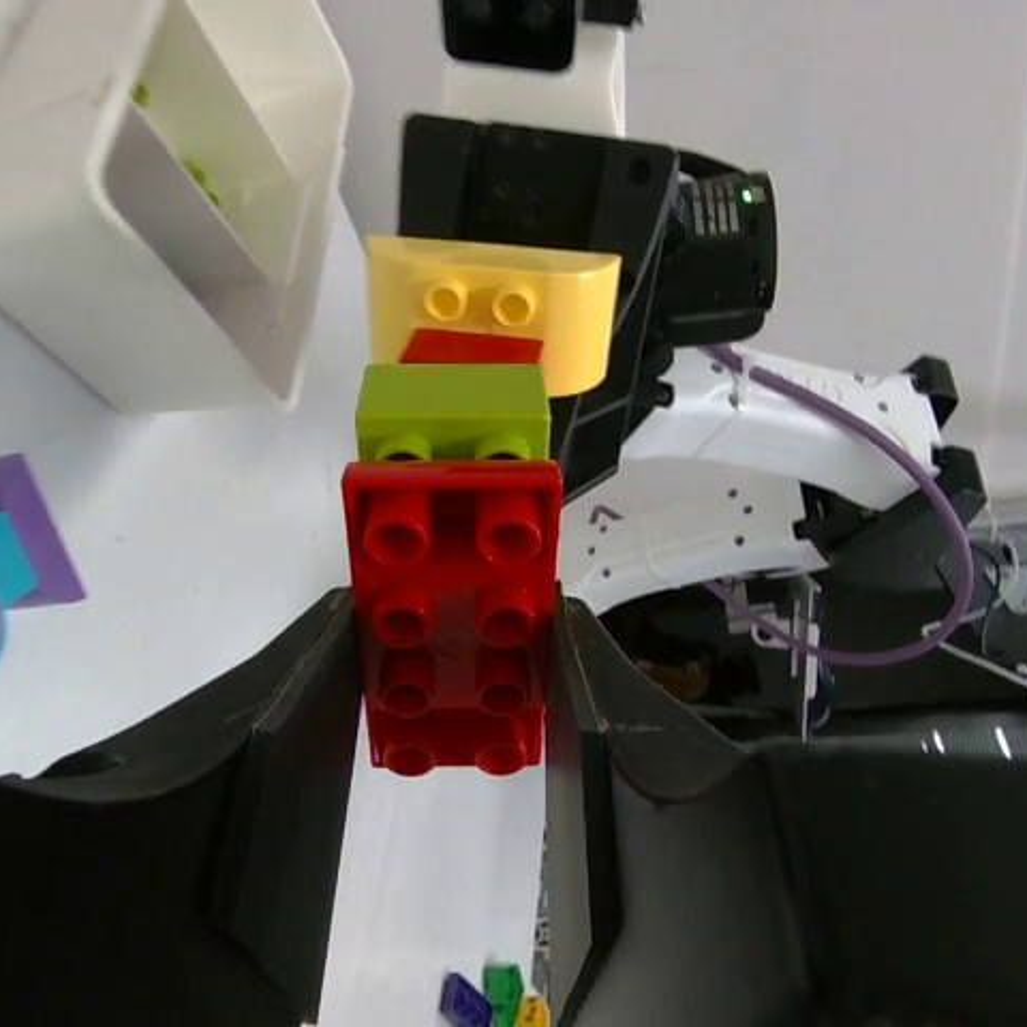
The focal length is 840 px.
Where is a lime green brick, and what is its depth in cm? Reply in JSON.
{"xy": [420, 411], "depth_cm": 13.3}
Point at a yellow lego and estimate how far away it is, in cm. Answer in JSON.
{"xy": [553, 298], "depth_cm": 17.5}
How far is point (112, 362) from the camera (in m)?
0.373
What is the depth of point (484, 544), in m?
0.123
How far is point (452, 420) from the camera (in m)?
0.132
